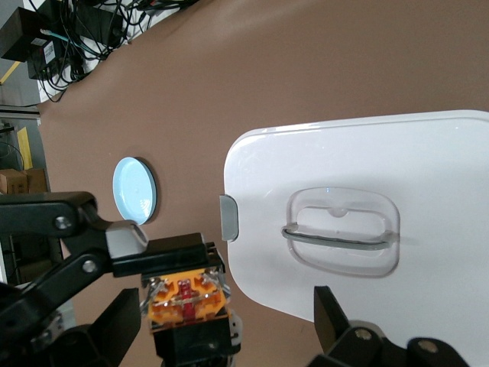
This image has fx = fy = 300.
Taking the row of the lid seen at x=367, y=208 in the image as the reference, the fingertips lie below it.
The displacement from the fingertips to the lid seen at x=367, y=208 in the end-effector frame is 14cm right, 2cm up and 14cm forward.
